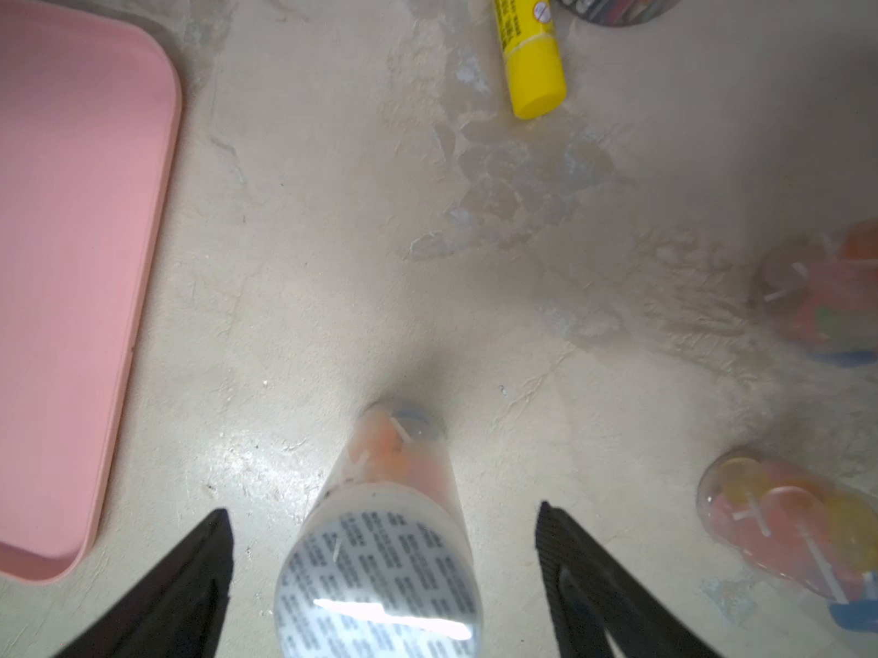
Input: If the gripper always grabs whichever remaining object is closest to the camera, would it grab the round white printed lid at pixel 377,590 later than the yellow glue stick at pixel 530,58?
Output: No
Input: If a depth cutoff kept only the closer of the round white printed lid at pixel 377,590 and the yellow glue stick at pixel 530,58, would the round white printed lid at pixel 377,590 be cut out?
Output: No
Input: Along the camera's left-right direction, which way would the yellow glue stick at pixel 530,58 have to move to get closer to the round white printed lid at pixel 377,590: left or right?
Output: Left
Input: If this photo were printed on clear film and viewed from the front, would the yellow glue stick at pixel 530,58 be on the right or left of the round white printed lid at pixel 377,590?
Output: Right
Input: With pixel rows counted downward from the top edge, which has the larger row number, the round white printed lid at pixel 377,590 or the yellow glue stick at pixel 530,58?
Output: The round white printed lid
